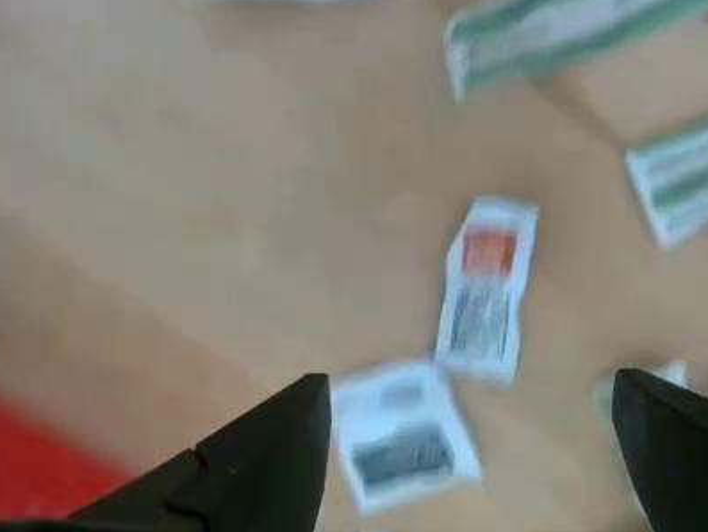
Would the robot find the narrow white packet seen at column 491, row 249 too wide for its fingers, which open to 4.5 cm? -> no
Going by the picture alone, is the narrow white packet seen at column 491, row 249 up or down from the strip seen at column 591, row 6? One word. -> down
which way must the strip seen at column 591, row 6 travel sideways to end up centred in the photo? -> left
